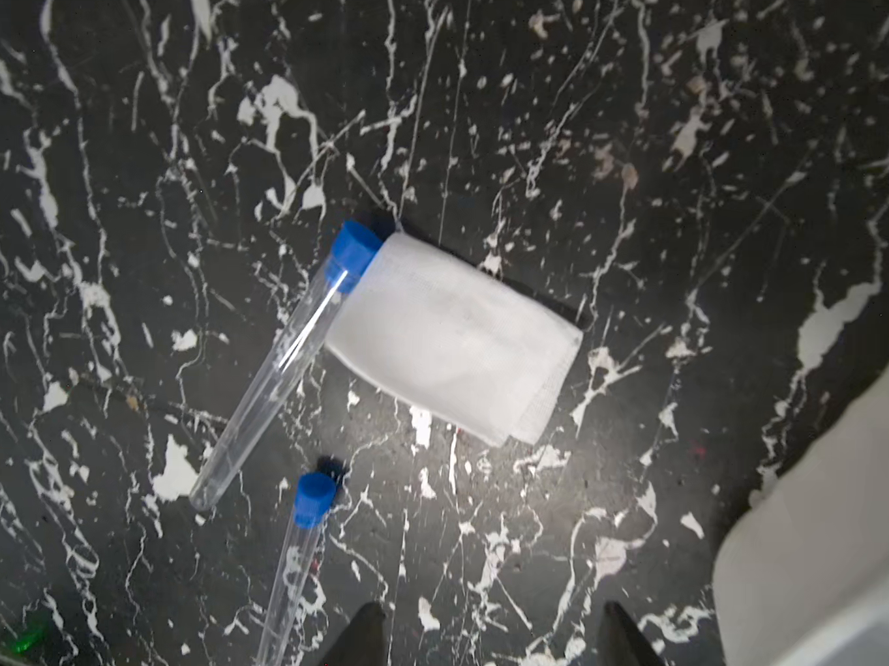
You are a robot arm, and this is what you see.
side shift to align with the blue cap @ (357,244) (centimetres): 4.7 to the left
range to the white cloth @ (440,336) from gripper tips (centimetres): 9.2
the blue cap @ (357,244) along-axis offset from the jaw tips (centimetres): 8.6
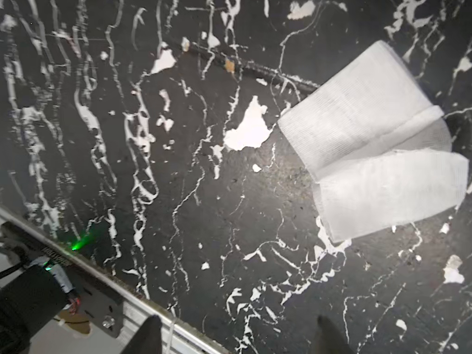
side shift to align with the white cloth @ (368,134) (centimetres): 7.0 to the right
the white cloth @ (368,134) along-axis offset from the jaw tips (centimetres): 9.7
